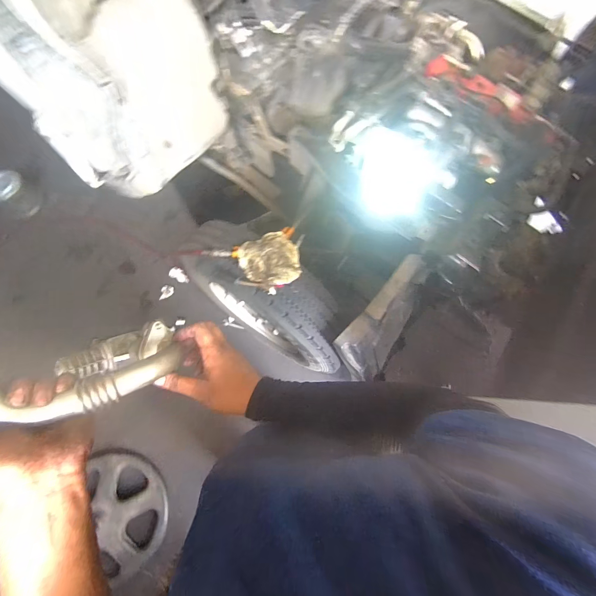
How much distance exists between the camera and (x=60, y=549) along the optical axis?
0.278 metres

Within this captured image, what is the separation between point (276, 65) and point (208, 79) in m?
0.542

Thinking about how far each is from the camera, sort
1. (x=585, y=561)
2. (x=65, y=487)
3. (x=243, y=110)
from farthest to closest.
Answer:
(x=243, y=110), (x=65, y=487), (x=585, y=561)

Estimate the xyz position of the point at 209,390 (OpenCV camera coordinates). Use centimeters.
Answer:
(-11.8, 12.3, 39.9)

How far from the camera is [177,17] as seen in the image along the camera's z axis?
72.8 cm

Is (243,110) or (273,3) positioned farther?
(273,3)

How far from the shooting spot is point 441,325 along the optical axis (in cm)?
151.8

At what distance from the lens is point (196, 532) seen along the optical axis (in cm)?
40.2

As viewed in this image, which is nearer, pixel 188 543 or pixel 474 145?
pixel 188 543

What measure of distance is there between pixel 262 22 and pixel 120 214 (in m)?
1.105

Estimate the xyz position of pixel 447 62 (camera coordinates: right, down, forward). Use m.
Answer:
(0.441, -0.696, 0.882)

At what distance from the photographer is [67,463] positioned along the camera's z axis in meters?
0.294

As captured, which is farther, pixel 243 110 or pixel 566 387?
pixel 243 110

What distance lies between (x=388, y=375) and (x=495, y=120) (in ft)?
3.793

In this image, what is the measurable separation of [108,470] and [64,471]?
1.204 metres

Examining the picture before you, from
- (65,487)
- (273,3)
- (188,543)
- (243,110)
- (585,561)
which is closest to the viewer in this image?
(585,561)

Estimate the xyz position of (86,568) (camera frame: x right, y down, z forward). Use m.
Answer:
(-0.209, 0.267, 0.295)

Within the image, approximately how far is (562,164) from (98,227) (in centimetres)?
195.9

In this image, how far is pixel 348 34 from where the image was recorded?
0.844 meters

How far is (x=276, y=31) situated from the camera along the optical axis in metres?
1.228

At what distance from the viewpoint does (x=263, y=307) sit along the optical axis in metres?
0.863

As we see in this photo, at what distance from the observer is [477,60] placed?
3.498 feet

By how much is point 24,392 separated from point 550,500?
0.436 m
